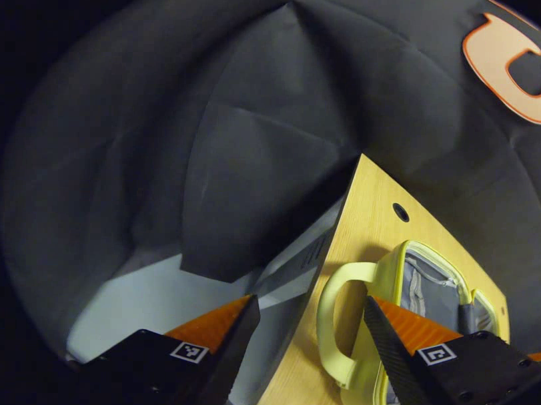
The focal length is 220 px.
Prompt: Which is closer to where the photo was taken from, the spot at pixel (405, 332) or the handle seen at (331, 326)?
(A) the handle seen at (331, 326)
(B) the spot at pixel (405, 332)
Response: B

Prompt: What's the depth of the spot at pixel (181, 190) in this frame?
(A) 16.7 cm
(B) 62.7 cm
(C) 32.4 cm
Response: B

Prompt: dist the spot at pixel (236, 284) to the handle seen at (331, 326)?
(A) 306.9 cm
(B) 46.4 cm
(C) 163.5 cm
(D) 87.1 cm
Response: D

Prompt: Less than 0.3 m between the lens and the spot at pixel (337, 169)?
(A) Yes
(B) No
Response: B

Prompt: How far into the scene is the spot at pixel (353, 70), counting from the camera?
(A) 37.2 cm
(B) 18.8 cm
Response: A

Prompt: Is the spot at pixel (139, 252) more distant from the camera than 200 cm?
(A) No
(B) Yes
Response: A

